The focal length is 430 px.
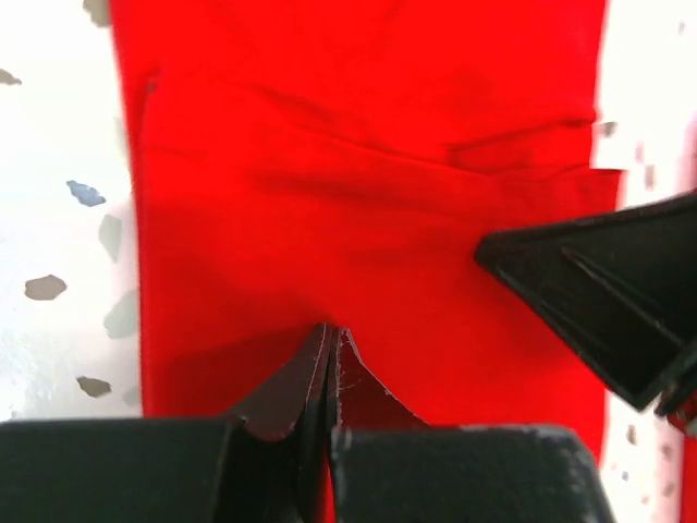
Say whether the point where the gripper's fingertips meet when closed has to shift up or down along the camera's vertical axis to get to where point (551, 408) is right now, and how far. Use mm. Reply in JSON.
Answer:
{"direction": "down", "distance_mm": 50}

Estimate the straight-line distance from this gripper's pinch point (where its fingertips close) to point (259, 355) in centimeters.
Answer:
2.7

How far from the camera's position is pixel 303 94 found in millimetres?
156

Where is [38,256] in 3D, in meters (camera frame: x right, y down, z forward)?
(-0.097, -0.003, 0.128)

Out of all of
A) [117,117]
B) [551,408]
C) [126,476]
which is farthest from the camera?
[551,408]

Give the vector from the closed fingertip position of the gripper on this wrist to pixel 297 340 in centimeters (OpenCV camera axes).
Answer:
(-1.3, 0.3, 0.8)

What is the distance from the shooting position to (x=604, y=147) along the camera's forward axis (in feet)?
0.88

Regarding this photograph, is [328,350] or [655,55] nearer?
[328,350]

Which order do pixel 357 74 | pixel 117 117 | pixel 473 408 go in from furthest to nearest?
pixel 473 408 → pixel 357 74 → pixel 117 117

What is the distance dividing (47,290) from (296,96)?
10.4 cm

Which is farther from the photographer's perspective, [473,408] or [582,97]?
[582,97]

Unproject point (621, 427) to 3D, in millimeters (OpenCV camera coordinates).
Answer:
(194, 118, 306)

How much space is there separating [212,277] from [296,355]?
1.87 inches

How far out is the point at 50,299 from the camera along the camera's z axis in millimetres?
131

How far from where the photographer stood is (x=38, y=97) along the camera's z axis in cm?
12.5

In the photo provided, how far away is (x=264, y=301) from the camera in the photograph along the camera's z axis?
149mm

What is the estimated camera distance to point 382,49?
17.1cm

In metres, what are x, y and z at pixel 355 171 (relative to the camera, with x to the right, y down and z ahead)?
(0.000, -0.035, 0.161)

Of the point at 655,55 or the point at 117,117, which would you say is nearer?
the point at 117,117

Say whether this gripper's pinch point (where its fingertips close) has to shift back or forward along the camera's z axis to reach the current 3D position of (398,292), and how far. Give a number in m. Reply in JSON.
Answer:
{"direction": "forward", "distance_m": 0.027}

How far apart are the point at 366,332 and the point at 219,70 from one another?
10.9 cm

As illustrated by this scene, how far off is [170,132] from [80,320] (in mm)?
67

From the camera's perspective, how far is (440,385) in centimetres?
18.7

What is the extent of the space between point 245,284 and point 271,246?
0.02 metres

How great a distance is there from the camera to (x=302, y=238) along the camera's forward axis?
15.4 cm

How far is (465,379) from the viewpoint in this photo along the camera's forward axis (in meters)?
0.19

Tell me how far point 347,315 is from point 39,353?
0.333 feet
